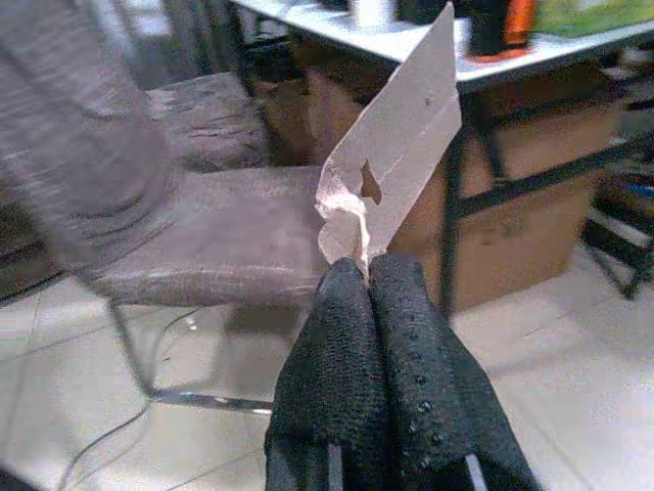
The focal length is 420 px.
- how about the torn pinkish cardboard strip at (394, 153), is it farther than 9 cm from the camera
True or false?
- true
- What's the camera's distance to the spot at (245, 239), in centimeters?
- 72.2 cm
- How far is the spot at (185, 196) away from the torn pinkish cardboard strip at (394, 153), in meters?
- 0.813 m
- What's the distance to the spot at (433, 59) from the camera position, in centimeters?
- 12.6 cm
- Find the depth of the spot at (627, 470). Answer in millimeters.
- 750 mm
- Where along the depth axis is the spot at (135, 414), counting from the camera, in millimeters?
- 927 mm
